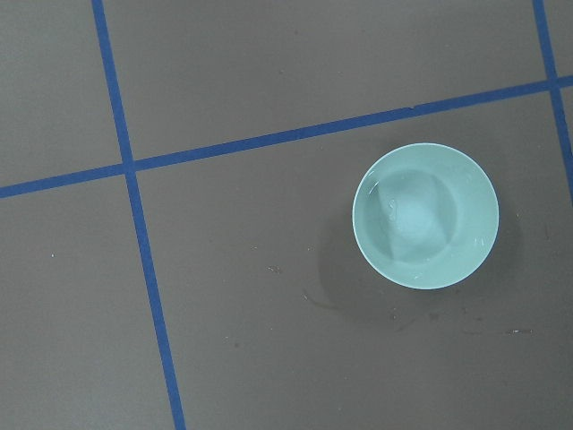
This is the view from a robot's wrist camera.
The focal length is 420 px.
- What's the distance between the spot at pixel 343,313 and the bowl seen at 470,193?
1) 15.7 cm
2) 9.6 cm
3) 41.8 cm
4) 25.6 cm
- 1) 15.7 cm
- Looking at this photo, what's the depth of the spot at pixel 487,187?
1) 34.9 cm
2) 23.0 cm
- 1) 34.9 cm
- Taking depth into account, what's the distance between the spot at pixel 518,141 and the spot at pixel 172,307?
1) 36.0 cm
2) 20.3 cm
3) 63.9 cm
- 1) 36.0 cm
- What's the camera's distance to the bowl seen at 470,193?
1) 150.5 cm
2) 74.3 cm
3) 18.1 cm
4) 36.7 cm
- 4) 36.7 cm
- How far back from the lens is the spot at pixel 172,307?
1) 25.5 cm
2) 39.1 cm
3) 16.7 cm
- 2) 39.1 cm
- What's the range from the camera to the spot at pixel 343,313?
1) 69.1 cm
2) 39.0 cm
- 2) 39.0 cm
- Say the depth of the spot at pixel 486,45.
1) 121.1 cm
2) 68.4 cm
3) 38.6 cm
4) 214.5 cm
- 3) 38.6 cm
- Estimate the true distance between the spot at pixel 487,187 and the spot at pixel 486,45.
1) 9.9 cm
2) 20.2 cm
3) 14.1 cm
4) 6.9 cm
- 3) 14.1 cm
